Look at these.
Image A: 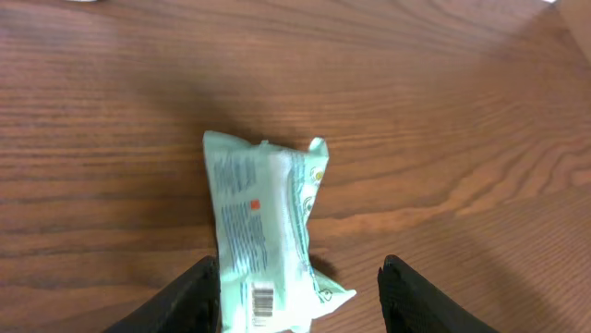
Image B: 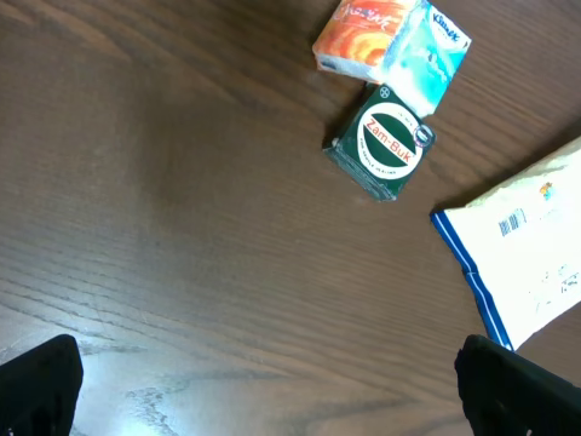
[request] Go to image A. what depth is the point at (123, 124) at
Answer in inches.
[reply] The point at (123, 124) lies at roughly 7.4 in from the camera.
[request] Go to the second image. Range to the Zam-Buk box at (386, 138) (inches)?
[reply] The estimated depth of the Zam-Buk box at (386, 138) from the camera is 11.5 in.
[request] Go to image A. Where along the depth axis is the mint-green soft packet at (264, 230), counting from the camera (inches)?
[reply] From the lens, the mint-green soft packet at (264, 230) is about 6.5 in away.
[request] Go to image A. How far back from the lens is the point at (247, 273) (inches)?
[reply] Measured from the camera, the point at (247, 273) is 6.4 in away.
